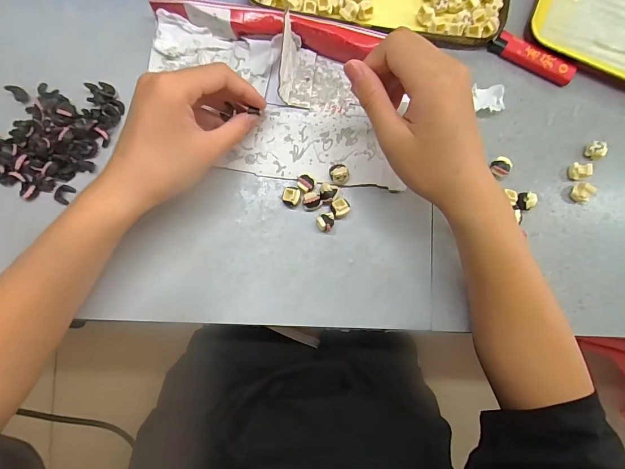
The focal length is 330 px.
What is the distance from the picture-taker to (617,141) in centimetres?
30.3

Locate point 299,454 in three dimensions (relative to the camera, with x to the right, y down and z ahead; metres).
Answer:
(-0.011, 0.199, 0.301)

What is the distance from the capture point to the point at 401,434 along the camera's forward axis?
0.985 ft

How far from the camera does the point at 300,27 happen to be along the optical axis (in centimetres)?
27.6

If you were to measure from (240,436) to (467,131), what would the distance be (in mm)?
316

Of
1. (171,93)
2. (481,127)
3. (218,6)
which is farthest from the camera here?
(481,127)

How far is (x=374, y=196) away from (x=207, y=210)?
148 mm

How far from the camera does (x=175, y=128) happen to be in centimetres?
22.3

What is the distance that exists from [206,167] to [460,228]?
192mm

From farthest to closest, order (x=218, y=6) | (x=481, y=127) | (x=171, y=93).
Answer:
1. (x=481, y=127)
2. (x=218, y=6)
3. (x=171, y=93)

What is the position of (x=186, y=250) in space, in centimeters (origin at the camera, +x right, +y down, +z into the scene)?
(-10.7, 1.4, 28.5)

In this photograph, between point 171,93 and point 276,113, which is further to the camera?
point 276,113

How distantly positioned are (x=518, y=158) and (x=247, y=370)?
344 mm

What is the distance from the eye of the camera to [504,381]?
0.26m

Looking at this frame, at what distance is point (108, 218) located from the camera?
0.716 feet

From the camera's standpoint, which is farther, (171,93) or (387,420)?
(387,420)

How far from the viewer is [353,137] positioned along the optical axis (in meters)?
0.30

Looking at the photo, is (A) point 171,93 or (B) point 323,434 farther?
(B) point 323,434

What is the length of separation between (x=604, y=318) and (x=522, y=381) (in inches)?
4.62

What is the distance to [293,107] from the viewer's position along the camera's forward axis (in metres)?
0.30

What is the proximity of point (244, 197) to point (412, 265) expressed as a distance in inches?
6.36

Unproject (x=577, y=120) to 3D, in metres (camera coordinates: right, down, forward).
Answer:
(0.246, -0.106, 0.309)

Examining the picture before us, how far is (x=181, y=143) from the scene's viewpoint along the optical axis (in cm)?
22.9
